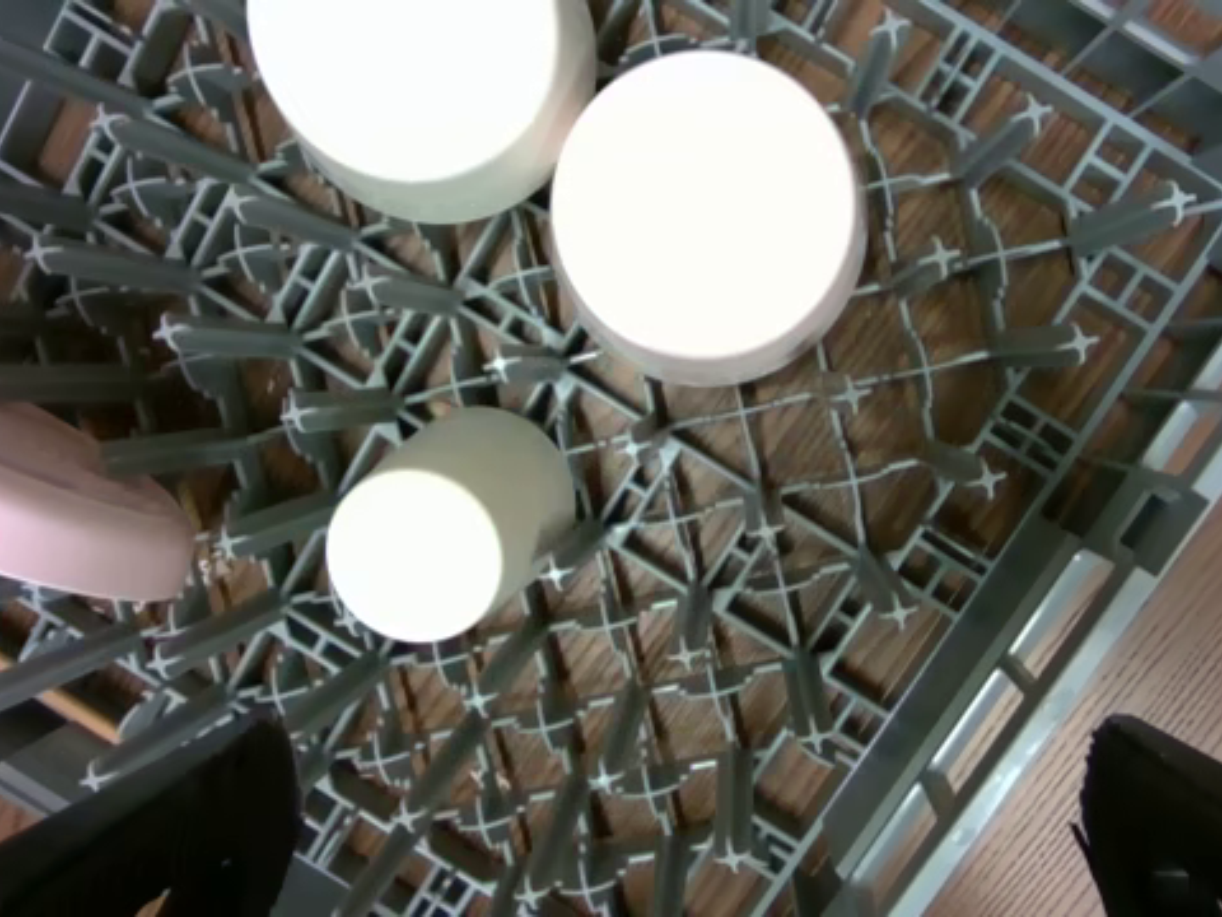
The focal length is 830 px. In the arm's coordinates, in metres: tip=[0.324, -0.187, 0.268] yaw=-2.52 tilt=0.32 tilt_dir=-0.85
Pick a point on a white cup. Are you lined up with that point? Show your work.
White cup: at (449, 520)
Going straight down, the gripper lands at: (712, 471)
Offset right in the picture ≈ -0.081 m
Offset up in the picture ≈ -0.003 m
Picture right, in the arm's axes = (cos(yaw), sin(yaw)) = (cos(-2.52), sin(-2.52)) = (-0.813, -0.582)
Picture up, in the arm's axes = (-sin(yaw), cos(yaw)) = (0.582, -0.813)
Move = offset right × picture right + offset up × picture up = -0.081 × (-0.813, -0.582) + (-0.003) × (0.582, -0.813) = (0.064, 0.050) m
Goal = tip + move = (0.324, -0.187) + (0.064, 0.050) = (0.388, -0.137) m
Length of the move = √(0.064² + 0.050²) = 0.081 m
Lined up (within 0.02 m)? 0.081 ≥ 0.02, so no
